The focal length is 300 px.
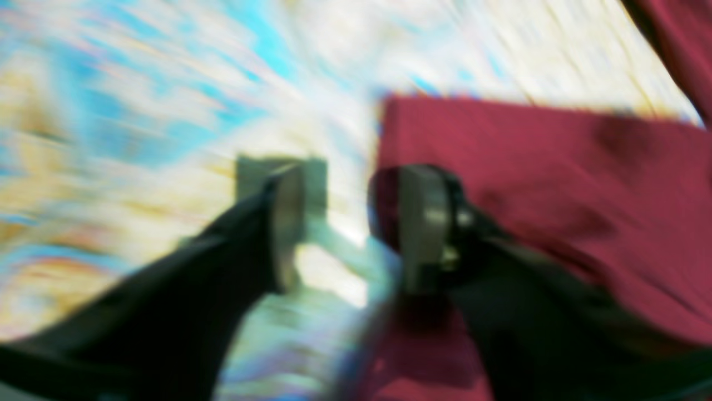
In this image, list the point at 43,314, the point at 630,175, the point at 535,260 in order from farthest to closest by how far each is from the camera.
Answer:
the point at 630,175
the point at 43,314
the point at 535,260

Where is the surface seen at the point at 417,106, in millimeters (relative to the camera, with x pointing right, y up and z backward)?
(26, 45, -139)

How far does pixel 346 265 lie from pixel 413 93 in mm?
85

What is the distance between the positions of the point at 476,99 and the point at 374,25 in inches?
2.31

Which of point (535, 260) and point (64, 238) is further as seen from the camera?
point (64, 238)

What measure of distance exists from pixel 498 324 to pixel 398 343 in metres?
0.07

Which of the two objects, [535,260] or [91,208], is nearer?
[535,260]

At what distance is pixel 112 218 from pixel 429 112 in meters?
0.15

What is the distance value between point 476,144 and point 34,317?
0.20m

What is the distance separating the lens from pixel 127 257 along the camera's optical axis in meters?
0.13

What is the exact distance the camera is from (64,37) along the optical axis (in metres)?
0.13

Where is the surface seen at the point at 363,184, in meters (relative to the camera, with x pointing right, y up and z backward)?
(0.001, 0.009, -0.137)

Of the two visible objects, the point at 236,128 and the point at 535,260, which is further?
the point at 236,128

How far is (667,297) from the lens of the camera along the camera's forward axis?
138mm

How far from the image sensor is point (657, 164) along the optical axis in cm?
14.8

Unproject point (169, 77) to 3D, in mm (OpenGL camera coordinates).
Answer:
(-84, 55, -132)

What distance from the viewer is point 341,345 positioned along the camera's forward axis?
0.445 feet

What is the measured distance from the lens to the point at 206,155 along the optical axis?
132mm

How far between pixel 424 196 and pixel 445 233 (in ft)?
0.04

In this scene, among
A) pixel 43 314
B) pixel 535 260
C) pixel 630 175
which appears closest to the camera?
pixel 535 260

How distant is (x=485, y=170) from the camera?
0.13m

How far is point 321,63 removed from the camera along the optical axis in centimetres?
13.7

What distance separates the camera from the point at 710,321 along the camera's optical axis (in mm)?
138
